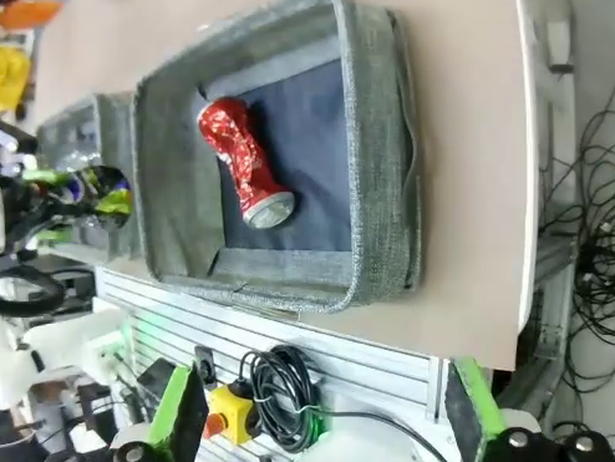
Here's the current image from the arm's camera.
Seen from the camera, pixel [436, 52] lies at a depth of 30.6 cm.
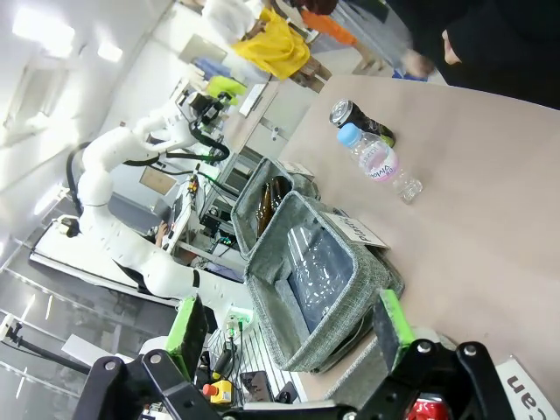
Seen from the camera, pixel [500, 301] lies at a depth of 29.7 cm.
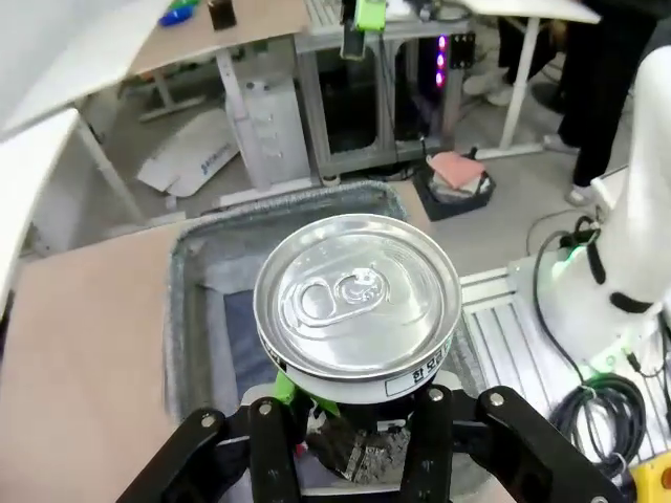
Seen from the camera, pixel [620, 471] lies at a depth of 33.7 cm.
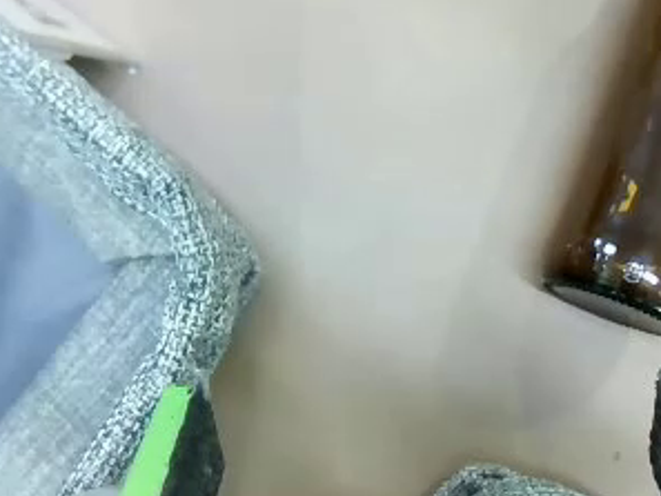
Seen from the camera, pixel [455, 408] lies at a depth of 25.4 cm.
